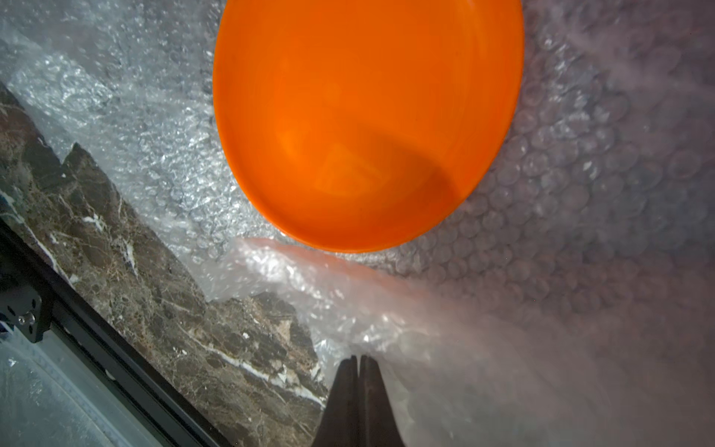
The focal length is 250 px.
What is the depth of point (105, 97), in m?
0.182
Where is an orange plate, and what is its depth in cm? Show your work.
Position in the image: (366, 95)
Edge pixels: (218, 126), (508, 126)
Apparent span = 508 - 218 = 290 px
Physical span ~ 13.4 cm
Depth = focal length * physical span / apparent span = 250 * 13.4 / 290 = 11.6 cm
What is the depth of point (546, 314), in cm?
12.4
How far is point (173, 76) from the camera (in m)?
0.163
